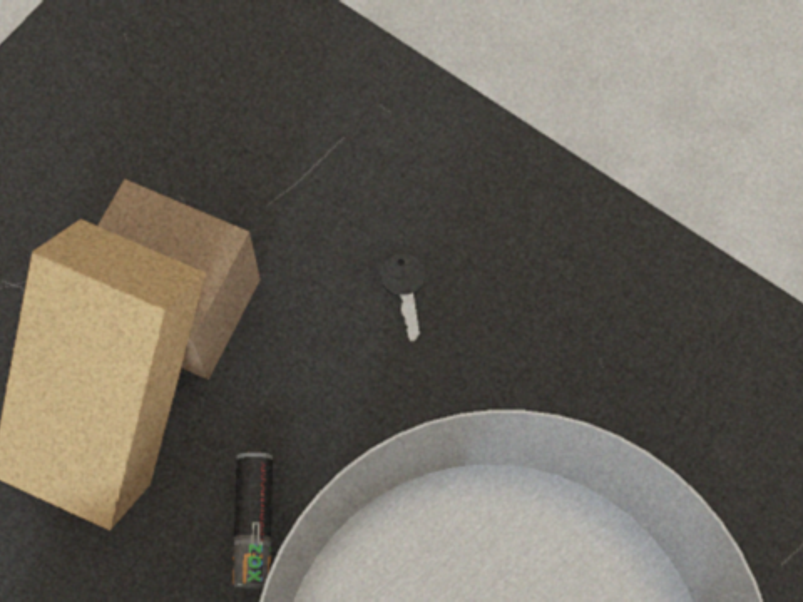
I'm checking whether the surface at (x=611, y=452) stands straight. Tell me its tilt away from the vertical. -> 2 deg
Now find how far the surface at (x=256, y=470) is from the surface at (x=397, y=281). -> 12.9 centimeters
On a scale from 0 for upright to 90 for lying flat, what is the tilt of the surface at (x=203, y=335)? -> 1 deg
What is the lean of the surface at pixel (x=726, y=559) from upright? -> 2 deg
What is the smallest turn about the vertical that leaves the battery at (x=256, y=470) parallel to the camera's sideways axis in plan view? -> 89 deg
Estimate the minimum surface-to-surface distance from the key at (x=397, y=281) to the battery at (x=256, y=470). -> 9.6 centimeters
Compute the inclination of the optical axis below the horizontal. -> 70 deg
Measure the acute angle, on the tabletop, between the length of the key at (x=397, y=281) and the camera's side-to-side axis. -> 65 deg
